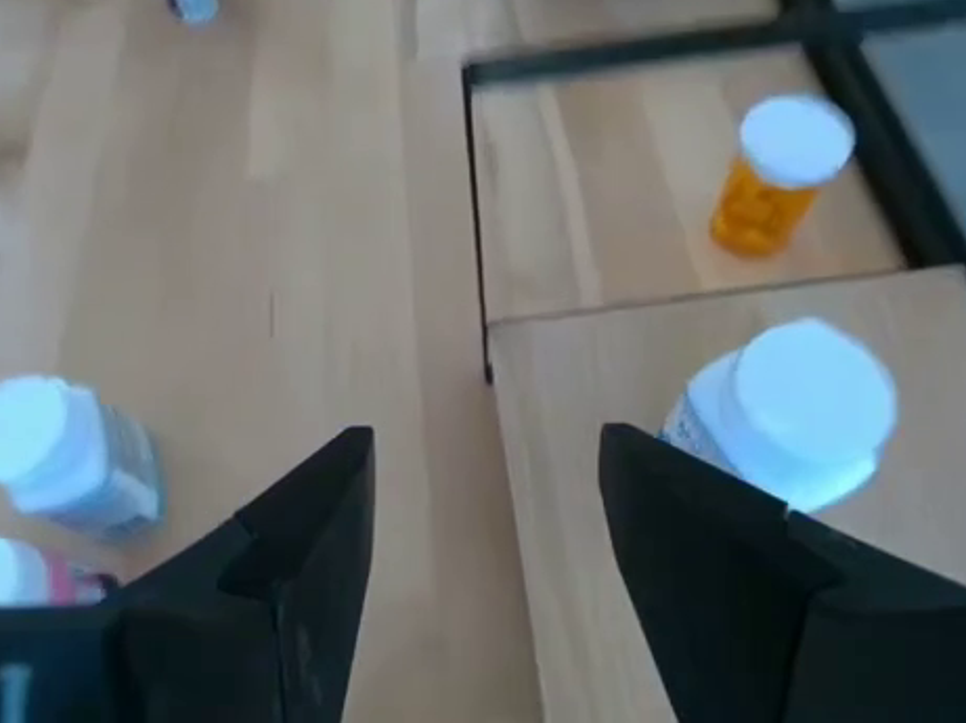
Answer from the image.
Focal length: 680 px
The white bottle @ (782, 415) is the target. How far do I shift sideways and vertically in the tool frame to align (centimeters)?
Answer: right by 7.7 centimeters, then down by 2.1 centimeters
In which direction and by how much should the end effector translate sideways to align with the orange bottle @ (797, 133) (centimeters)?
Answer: right by 14.5 centimeters
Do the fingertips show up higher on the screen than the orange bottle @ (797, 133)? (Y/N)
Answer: N
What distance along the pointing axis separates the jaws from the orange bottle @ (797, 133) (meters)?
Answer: around 0.207 meters
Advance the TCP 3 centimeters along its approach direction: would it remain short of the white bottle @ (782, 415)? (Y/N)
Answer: Y
